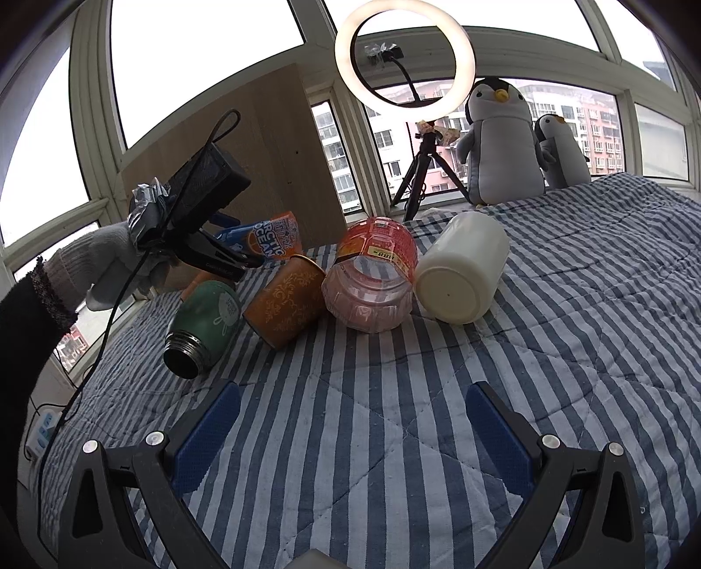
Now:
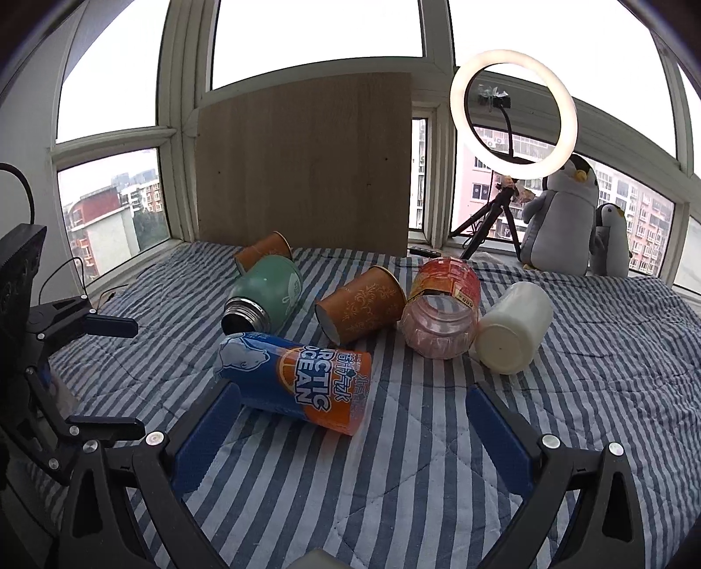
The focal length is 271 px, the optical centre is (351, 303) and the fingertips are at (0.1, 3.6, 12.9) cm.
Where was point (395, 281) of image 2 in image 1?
[313, 264]
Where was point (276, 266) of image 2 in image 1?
[205, 290]
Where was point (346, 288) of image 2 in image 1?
[266, 288]
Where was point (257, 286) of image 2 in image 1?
[187, 315]
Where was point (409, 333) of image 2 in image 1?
[345, 313]
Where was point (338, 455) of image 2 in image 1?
[279, 467]
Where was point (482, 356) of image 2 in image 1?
[433, 311]
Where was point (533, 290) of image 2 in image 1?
[476, 218]
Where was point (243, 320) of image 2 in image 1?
[180, 353]
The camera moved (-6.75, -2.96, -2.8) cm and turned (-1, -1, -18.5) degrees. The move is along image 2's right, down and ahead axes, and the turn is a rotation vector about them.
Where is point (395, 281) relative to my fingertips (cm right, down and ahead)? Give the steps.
In image 1: (313, 264)
Lens distortion: small
With the camera's turn undone = (313, 264) rotated by (1, 1, 18.5) degrees = (333, 250)
Shift in x = 333 - 395 = -62 px
Pixels from centre = 333 - 351 = -18 px
Depth = (focal length × move right - pixels from centre × move ahead) / shift = (271 × (-6.75) - (-18) × (-2.8)) / (-62) = (-1829.25 - 50.4) / (-62) = -1879.65 / (-62) = 30.3 cm
Right of the camera = (x - centre x) × depth / focal length = (395 - 351) × 30.3 / 271 = 4.9 cm
Down from the camera = (y - centre y) × depth / focal length = (281 - 303) × 30.3 / 271 = -2.5 cm
Offset = (right, down, depth) - fingertips = (4.9, -2.5, 30.3) - (0.1, 3.6, 12.9) = (4.8, -6.1, 17.4) cm
Between the fingers? no
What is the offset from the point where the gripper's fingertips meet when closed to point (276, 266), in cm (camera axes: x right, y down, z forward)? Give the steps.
In image 1: (205, 290)
Lens distortion: too large to triangulate
Depth ≈ 33.2 cm
Right of the camera ≈ -9.5 cm
Down from the camera ≈ -4.7 cm
Offset = (right, down, depth) - fingertips = (-9.5, -4.7, 33.2) - (0.1, 3.6, 12.9) = (-9.6, -8.3, 20.3) cm
Between the fingers? no
